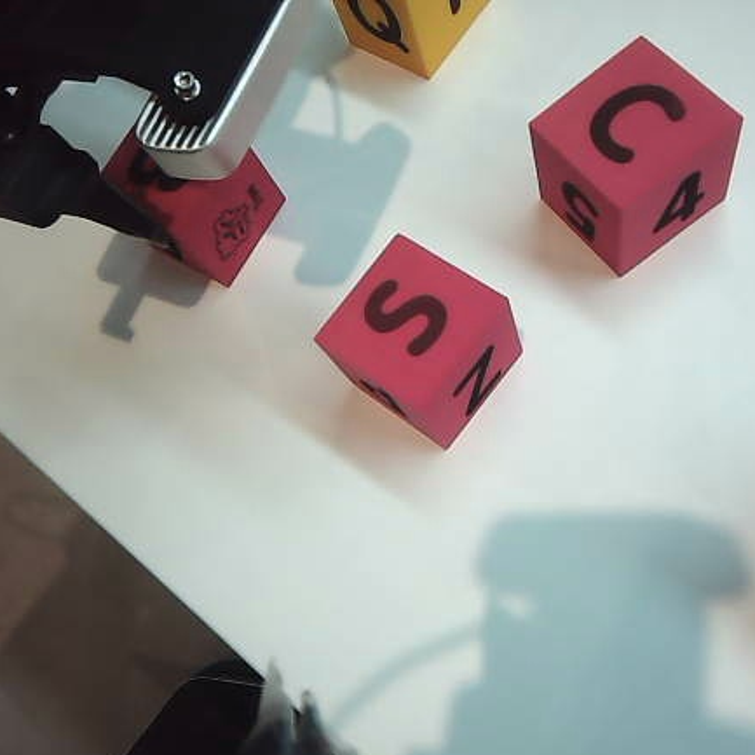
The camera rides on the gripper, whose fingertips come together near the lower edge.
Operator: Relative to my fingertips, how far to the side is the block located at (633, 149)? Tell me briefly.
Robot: 3.8 in to the right.
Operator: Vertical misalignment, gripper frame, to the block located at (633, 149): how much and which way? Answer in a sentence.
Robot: The block located at (633, 149) is 0.7 in up.
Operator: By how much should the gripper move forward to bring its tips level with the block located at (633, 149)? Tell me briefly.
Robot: 8.6 in or so.
